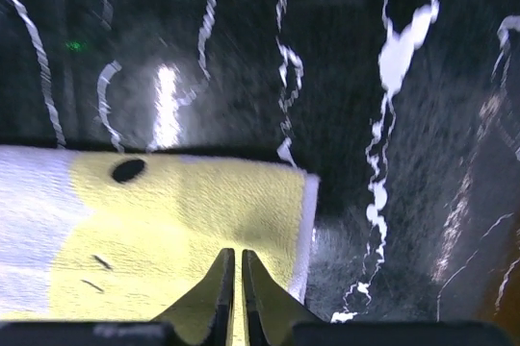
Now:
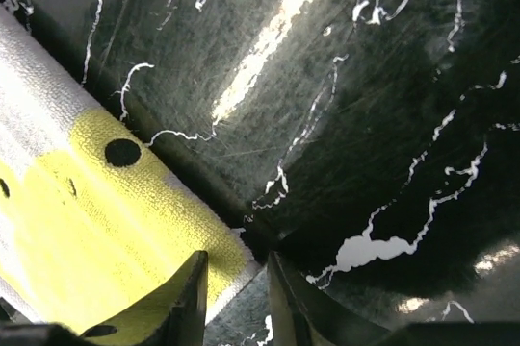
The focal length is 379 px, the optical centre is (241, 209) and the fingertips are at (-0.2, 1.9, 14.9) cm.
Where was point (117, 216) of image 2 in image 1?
[160, 243]
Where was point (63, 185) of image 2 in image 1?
[91, 266]
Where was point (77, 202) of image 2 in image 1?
[114, 275]
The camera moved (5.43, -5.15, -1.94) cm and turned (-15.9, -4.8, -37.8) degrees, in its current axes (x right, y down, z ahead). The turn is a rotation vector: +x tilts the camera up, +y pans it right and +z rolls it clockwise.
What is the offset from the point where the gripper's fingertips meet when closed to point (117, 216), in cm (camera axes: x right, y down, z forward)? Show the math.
In image 1: (160, 243)
Lens distortion: small
Corrected for the turn = (160, 243) rotated by (15.9, 4.8, 37.8) degrees = (219, 97)
Disparity in y = 97 - 216 = -119 px
Pixels from centre = 97 - 209 = -112 px
Depth = (focal length × move down - pixels from centre × move ahead) / disparity = (379 × (-5.15) - (-112) × (-1.94)) / (-119) = (-1951.85 - 217.28) / (-119) = -2169.13 / (-119) = 18.2 cm
Right of the camera = (x - centre x) × depth / focal length = (117 - 241) × 18.2 / 379 = -6.0 cm
Down from the camera = (y - centre y) × depth / focal length = (216 - 209) × 18.2 / 379 = 0.3 cm
Offset = (right, down, depth) - fingertips = (-6.0, 0.3, 18.2) - (-0.2, 1.9, 14.9) = (-5.8, -1.6, 3.3) cm
Is that point where the fingertips would close? no
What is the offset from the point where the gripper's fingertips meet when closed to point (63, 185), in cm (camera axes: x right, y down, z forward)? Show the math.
In image 1: (91, 266)
Lens distortion: small
Corrected for the turn = (91, 266) rotated by (15.9, 4.8, 37.8) degrees = (151, 73)
Disparity in y = 73 - 185 = -112 px
Pixels from centre = 73 - 209 = -136 px
Depth = (focal length × move down - pixels from centre × move ahead) / disparity = (379 × (-5.15) - (-136) × (-1.94)) / (-112) = (-1951.85 - 263.84) / (-112) = -2215.69 / (-112) = 19.8 cm
Right of the camera ≈ -9.4 cm
Down from the camera ≈ -1.3 cm
Offset = (right, down, depth) - fingertips = (-9.4, -1.3, 19.8) - (-0.2, 1.9, 14.9) = (-9.2, -3.2, 4.9) cm
Is that point where the fingertips would close? no
